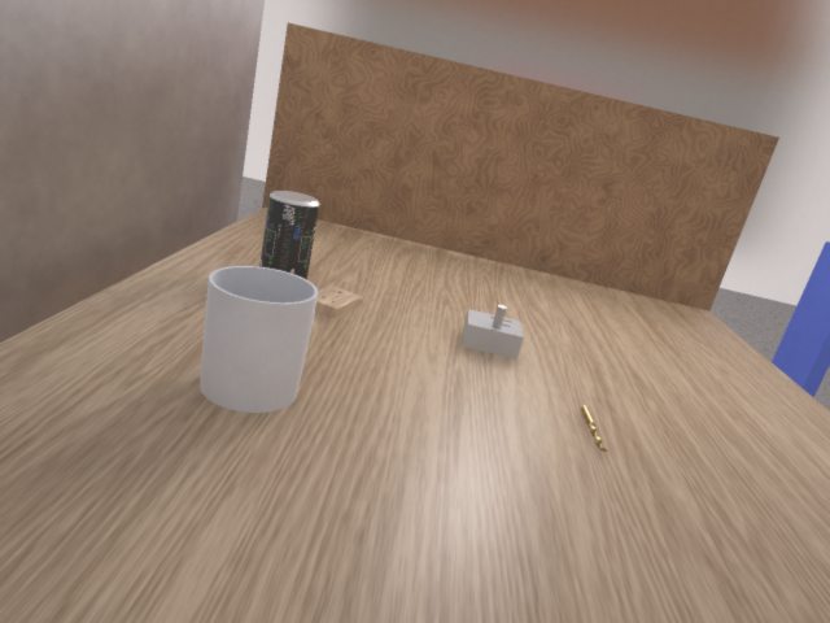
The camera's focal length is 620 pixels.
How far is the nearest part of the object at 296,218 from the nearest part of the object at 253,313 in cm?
22.1

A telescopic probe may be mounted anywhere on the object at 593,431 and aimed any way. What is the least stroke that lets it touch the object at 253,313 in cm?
29.2

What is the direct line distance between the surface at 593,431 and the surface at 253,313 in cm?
35.7

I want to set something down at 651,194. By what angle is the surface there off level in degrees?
90

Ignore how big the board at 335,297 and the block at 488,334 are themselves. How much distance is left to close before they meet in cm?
14.0

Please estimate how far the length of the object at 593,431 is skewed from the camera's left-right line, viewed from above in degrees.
88

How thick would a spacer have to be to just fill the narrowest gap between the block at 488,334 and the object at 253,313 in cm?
23.0

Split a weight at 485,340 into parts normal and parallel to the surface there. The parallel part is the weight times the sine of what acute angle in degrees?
90

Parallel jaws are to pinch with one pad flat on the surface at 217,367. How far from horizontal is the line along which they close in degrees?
2

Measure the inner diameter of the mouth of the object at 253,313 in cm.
8.6

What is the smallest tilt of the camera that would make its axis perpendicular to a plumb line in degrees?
19

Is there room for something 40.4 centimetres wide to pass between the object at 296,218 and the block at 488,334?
No.

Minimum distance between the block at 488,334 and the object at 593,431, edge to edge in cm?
12.6

